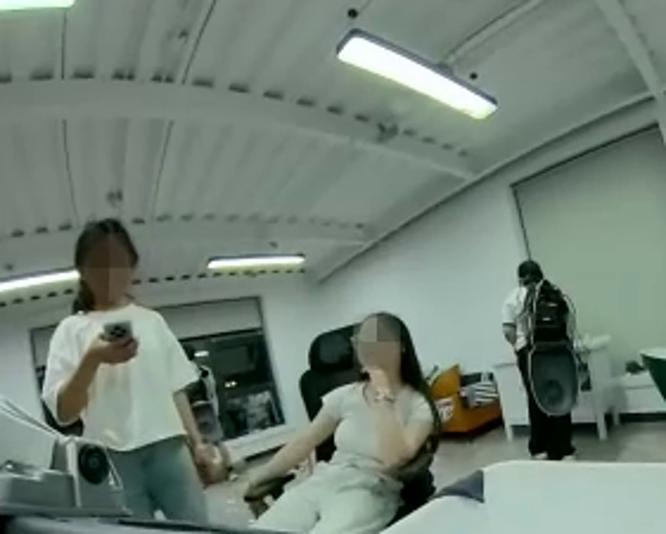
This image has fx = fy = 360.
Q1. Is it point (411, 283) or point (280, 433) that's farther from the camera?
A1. point (280, 433)

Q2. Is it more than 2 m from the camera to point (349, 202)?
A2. yes

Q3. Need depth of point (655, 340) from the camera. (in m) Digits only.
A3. 2.24

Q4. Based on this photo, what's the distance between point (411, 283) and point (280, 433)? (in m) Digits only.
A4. 3.25

